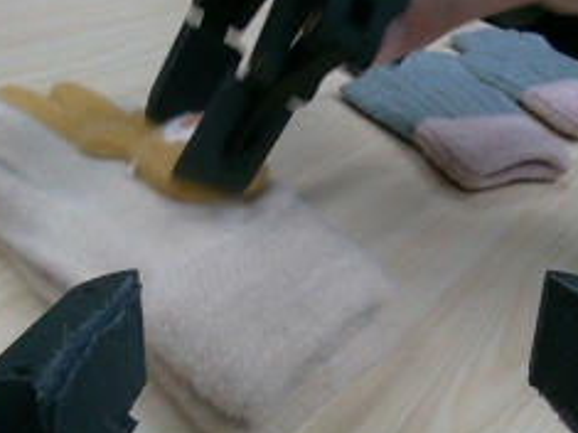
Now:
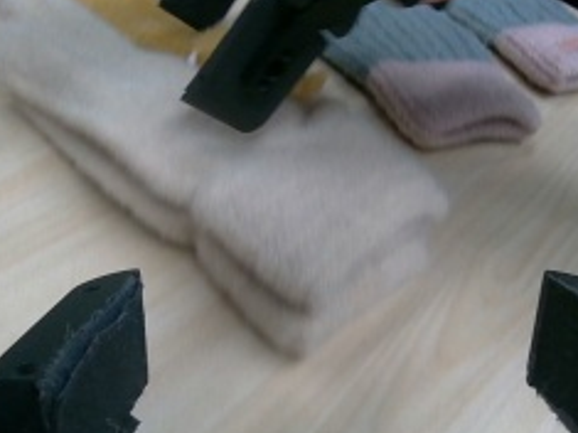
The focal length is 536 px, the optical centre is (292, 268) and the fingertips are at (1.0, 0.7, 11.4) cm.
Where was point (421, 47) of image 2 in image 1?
[458, 106]
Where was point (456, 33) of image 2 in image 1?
[487, 92]
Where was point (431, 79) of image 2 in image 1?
[471, 131]
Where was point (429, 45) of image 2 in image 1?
[464, 104]
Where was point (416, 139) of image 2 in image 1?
[463, 181]
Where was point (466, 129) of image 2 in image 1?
[505, 171]
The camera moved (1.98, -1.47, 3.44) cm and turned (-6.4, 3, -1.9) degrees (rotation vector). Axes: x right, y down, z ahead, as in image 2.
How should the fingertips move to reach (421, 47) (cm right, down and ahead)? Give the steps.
Same point in image 1: (458, 106)
Lens distortion: small
Corrected for the turn = (458, 106) rotated by (6.4, -3, 1.9) degrees = (440, 47)
Parallax in x = 440 - 421 = 19 px
Pixels from centre = 440 - 292 = 148 px
Depth = (focal length · move right - pixels from centre · move ahead) / parallax = (536 · 1.98 - 148 · 3.44) / 19 = (1061.28 - 509.12) / 19 = 552.16 / 19 = 29.1 cm
Right of the camera = (x - centre x) · depth / focal length = (421 - 292) · 29.1 / 536 = 7.0 cm
Down from the camera = (y - centre y) · depth / focal length = (47 - 268) · 29.1 / 536 = -12.0 cm
From the fingertips = (right, down, depth) - fingertips = (7.0, -12.0, 29.1) - (1.0, 0.7, 11.4) = (6.0, -12.7, 17.7) cm
Between the fingers? no
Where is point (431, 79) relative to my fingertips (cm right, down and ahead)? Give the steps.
Same point in image 1: (471, 131)
Lens distortion: small
Corrected for the turn = (471, 131) rotated by (6.4, -3, 1.9) degrees = (451, 74)
Parallax in x = 451 - 431 = 20 px
Pixels from centre = 451 - 292 = 159 px
Depth = (focal length · move right - pixels from centre · move ahead) / parallax = (536 · 1.98 - 159 · 3.44) / 20 = (1061.28 - 546.96) / 20 = 514.32 / 20 = 25.7 cm
Right of the camera = (x - centre x) · depth / focal length = (431 - 292) · 25.7 / 536 = 6.7 cm
Down from the camera = (y - centre y) · depth / focal length = (79 - 268) · 25.7 / 536 = -9.1 cm
From the fingertips = (right, down, depth) - fingertips = (6.7, -9.1, 25.7) - (1.0, 0.7, 11.4) = (5.7, -9.8, 14.3) cm
Between the fingers? no
